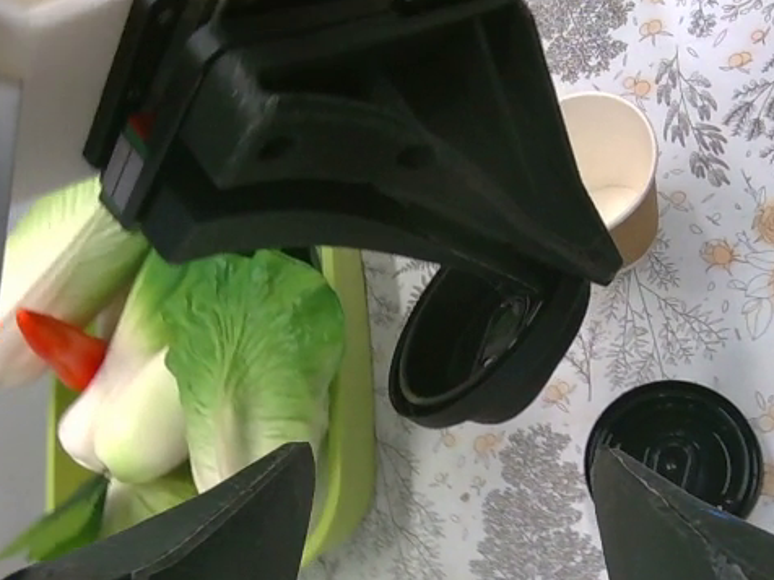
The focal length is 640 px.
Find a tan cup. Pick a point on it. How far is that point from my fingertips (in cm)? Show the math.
Where the fingertips would meet: at (452, 461), depth ≈ 14.9 cm
Tan cup: at (613, 143), depth ≈ 37.6 cm
Ahead = object depth - fingertip depth = 37.6 - 14.9 = 22.7 cm
Right of the fingertips ≈ 9.3 cm
Down from the fingertips ≈ -16.1 cm
Straight-line distance = sqrt(ahead^2 + right^2 + down^2) = sqrt(22.7^2 + 9.3^2 + (-16.1)^2) = 29.3 cm
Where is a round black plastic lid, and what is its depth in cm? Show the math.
Position in the image: (678, 428)
Edges: (593, 428), (761, 458)
Size in pixels = sqrt((761 - 593)^2 + (458 - 428)^2) = 171 px
Actual size ≈ 8.6 cm
Depth = focal length * actual size / size in pixels = 640 * 8.6 / 171 = 32.2 cm
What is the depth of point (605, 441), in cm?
34.5
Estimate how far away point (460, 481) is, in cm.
43.4
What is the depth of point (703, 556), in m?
0.09
